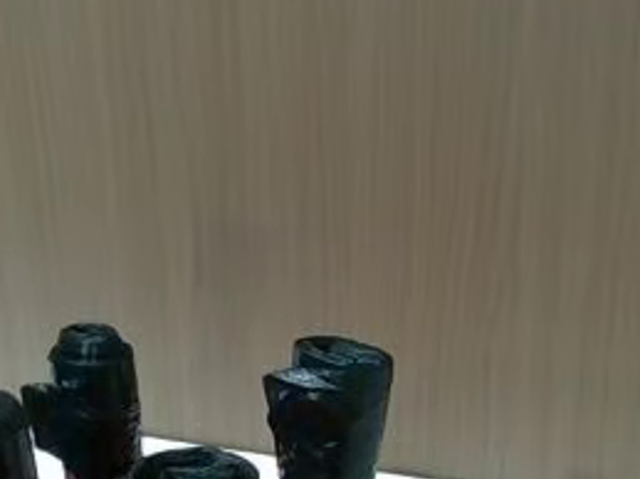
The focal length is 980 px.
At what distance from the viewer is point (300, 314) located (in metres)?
0.641

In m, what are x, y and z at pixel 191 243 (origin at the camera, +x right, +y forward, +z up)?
(-0.085, 0.651, -0.003)

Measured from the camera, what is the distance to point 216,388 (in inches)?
26.66

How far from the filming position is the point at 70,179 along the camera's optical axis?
0.665 m

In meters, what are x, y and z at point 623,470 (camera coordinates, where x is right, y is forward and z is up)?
(0.191, 0.603, -0.146)

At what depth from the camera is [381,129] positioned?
1.934 feet

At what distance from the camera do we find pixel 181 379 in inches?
26.89

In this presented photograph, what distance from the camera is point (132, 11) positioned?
618 millimetres

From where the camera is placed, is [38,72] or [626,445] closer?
[626,445]

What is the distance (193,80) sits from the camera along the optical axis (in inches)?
24.34

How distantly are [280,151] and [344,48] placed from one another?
7.6 centimetres

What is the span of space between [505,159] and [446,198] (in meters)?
0.043

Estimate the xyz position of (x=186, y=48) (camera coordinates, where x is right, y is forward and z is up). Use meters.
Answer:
(-0.082, 0.614, 0.117)

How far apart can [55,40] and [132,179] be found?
0.329 ft

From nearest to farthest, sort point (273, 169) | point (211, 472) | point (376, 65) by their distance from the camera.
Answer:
point (211, 472), point (376, 65), point (273, 169)

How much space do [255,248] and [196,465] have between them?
30.6 cm

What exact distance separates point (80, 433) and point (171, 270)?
0.225 metres

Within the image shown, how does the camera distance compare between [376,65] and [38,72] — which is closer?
[376,65]

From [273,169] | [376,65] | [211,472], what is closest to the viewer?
[211,472]

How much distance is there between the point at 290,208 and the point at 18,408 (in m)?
0.279

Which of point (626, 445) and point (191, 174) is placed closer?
point (626, 445)

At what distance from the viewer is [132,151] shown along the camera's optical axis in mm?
645

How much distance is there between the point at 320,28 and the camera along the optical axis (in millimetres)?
585
